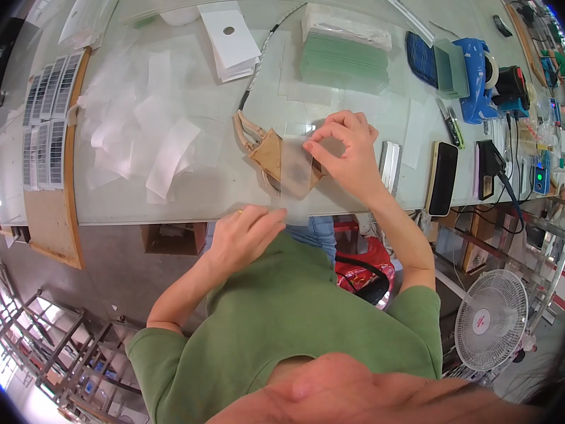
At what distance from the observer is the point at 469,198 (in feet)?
1.325

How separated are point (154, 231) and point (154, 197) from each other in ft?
2.534

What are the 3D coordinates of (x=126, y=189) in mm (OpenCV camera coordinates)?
(-276, -38, 308)

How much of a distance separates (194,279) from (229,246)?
9.6cm

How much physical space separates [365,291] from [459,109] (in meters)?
0.755

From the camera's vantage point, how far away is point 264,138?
29.7 centimetres

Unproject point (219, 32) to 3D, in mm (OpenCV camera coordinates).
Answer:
(-90, -253, 219)

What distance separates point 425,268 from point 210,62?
0.510 meters

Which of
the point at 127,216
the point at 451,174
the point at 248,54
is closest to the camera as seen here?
the point at 248,54

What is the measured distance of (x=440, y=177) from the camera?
1.190 feet

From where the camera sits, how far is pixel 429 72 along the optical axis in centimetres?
30.5

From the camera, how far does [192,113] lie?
298mm

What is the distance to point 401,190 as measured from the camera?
37.4 cm

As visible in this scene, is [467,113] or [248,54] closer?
[248,54]

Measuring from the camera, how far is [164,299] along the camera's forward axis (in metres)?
0.321

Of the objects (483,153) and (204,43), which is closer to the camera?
(204,43)

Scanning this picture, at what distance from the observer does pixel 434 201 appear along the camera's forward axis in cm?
37.5

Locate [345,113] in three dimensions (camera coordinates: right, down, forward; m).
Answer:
(0.088, -0.136, 0.271)

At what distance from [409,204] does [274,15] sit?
44.3 centimetres

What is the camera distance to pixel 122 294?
121.8cm

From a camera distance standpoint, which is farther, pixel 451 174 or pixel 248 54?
pixel 451 174

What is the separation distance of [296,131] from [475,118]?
445mm

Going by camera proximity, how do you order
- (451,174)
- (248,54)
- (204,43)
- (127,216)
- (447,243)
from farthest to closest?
(447,243) > (451,174) > (127,216) > (204,43) > (248,54)
